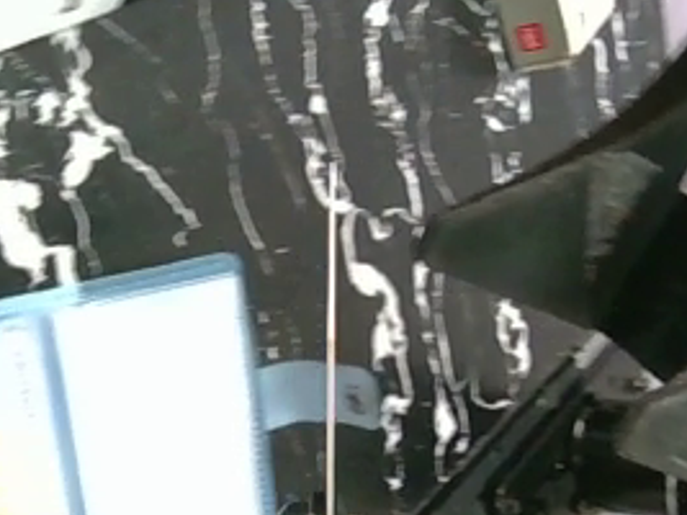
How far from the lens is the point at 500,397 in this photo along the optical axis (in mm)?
491

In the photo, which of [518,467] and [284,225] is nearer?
[284,225]

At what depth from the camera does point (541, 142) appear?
532 mm

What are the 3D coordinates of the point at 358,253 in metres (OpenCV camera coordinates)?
(0.006, -0.001, 0.397)

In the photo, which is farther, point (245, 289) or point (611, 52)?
point (611, 52)

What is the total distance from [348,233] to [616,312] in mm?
118

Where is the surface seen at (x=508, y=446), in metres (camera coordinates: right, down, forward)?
(0.082, 0.094, 0.497)

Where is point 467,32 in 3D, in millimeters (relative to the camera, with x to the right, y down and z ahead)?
(55, -99, 468)

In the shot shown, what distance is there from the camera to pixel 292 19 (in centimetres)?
36.8

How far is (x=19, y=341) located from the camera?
10.13 inches

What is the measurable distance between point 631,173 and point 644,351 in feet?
0.171

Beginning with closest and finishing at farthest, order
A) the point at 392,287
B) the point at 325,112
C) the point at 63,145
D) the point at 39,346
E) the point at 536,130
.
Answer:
the point at 39,346
the point at 63,145
the point at 325,112
the point at 392,287
the point at 536,130

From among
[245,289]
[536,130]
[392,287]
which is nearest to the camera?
[245,289]

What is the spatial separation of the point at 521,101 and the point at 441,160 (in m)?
0.085

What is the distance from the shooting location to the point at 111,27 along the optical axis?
30.1cm

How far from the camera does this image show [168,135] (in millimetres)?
316

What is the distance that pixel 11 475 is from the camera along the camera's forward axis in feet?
0.824

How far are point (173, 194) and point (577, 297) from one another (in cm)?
12.7

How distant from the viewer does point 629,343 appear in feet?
0.999

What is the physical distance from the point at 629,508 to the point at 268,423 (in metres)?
0.256

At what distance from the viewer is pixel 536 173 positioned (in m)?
0.287

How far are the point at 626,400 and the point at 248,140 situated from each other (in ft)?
1.071

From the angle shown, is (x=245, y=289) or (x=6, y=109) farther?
(x=245, y=289)
